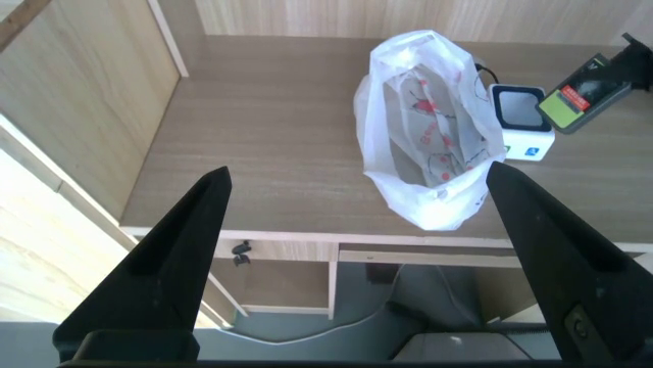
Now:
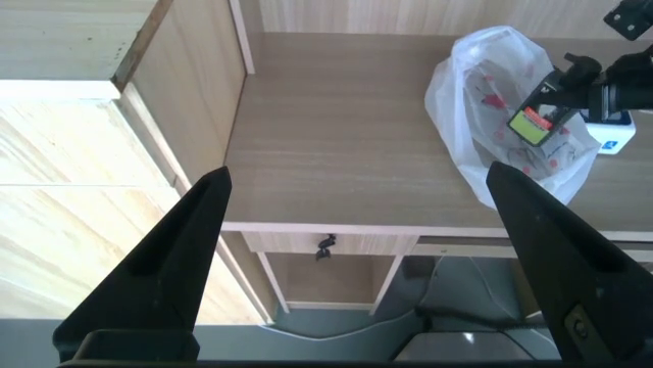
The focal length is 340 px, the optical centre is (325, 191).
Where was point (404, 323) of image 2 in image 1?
[363, 328]
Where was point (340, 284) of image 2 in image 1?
[298, 288]
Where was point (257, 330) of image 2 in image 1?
[216, 334]
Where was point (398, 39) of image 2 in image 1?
[340, 42]
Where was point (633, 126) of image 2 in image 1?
[552, 132]
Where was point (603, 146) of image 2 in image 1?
[525, 153]
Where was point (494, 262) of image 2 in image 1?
[458, 267]
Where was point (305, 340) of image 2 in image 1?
[263, 344]
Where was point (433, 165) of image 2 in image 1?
[353, 170]
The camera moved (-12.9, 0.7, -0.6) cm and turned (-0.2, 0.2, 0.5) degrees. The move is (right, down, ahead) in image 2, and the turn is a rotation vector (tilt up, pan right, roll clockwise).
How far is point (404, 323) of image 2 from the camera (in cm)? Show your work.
Match in image 1: (363, 328)
Lens distortion: small
Corrected for the turn = (363, 328) rotated by (0.2, -0.2, -0.5) degrees = (363, 326)
Disparity in x = 363 - 404 = -41 px
Pixels from centre = 363 - 325 = 38 px
Depth = (focal length * move right - pixels from centre * move ahead) / disparity = (340 * (-12.9) - 38 * (-0.6)) / (-41) = (-4386 - (-22.8)) / (-41) = -4363.2 / (-41) = 106.4 cm
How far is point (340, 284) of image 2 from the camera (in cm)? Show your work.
Match in image 1: (298, 288)
Lens distortion: small
Corrected for the turn = (298, 288) rotated by (0.2, -0.2, -0.5) degrees = (298, 287)
Disparity in x = 298 - 340 = -42 px
Pixels from centre = 298 - 325 = -27 px
Depth = (focal length * move right - pixels from centre * move ahead) / disparity = (340 * (-12.9) - (-27) * (-0.6)) / (-42) = (-4386 - 16.2) / (-42) = -4402.2 / (-42) = 104.8 cm
